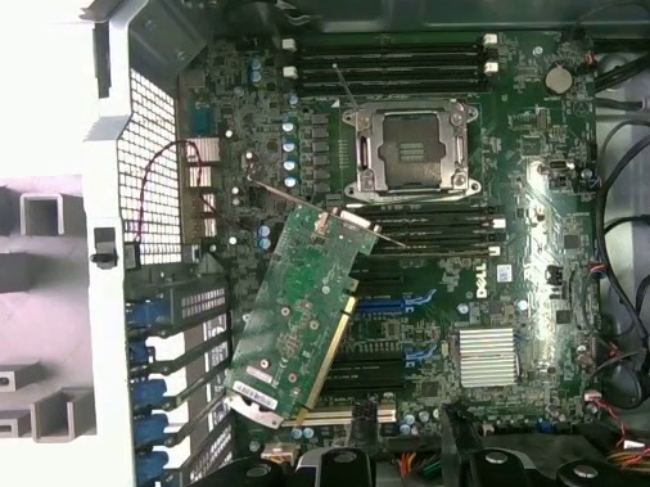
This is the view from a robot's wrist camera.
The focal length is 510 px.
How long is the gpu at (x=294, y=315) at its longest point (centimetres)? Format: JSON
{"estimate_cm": 14.7}

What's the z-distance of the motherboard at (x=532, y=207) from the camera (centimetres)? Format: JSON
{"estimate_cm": 38.9}

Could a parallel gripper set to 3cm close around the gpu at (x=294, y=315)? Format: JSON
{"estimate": false}

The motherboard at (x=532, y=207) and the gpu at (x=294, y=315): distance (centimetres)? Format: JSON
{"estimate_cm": 19.6}

